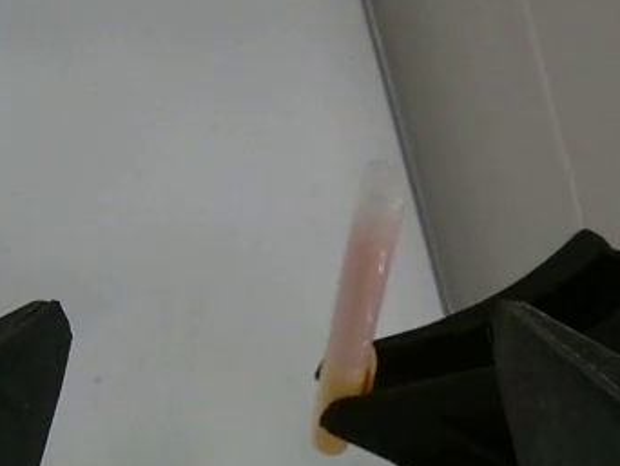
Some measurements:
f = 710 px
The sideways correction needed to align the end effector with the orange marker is 2.2 centimeters to the right.
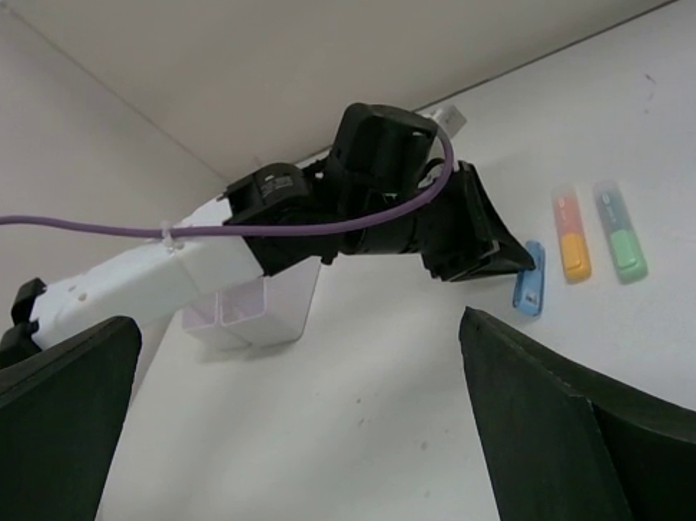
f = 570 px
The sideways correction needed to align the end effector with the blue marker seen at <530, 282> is 21.2 centimeters to the right.
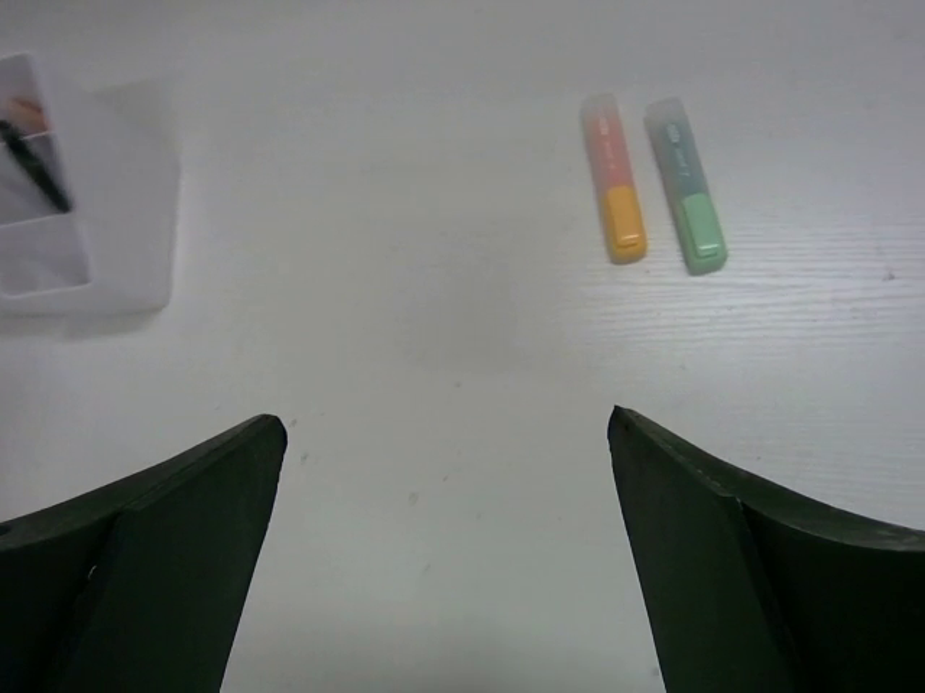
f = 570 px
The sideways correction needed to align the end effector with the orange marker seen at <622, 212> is 10.6 centimeters to the right.
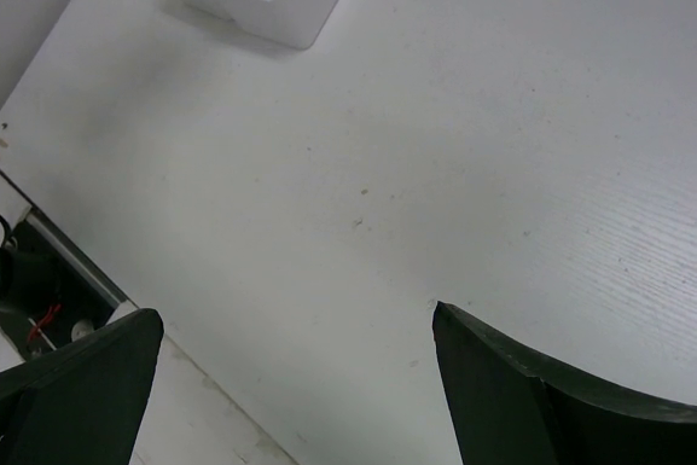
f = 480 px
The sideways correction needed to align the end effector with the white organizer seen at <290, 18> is 1.3 centimeters to the left.
